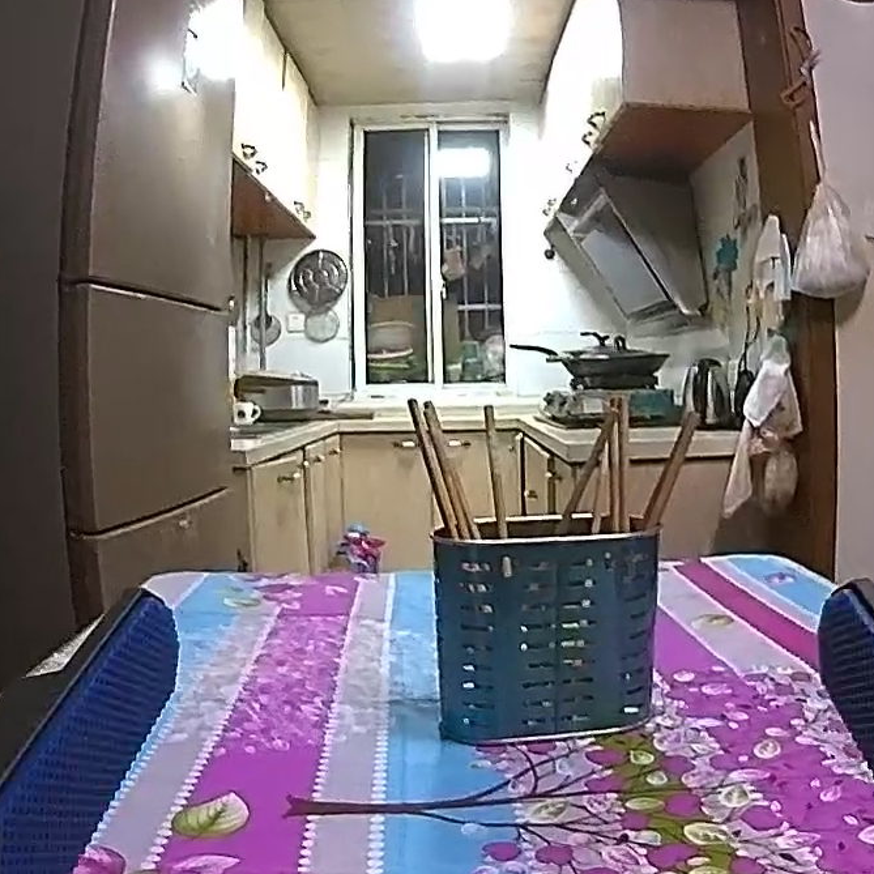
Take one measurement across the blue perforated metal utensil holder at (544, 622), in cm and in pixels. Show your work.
Actual span ≈ 14.2 cm
Opposite edges: (436, 633), (654, 626)
Span in pixels = √((654 - 436)² + (633 - 626)²) = 218 px
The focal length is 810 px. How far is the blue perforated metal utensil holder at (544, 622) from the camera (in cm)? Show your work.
Distance = focal length · actual span / span in pixels = 810 · 14.2 / 218 = 52.8 cm
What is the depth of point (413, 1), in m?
2.769
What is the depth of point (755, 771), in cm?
41.9
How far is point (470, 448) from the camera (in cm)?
342.1
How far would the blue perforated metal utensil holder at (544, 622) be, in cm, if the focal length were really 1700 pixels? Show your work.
Distance = focal length · actual span / span in pixels = 1700 · 14.2 / 218 = 110.7 cm
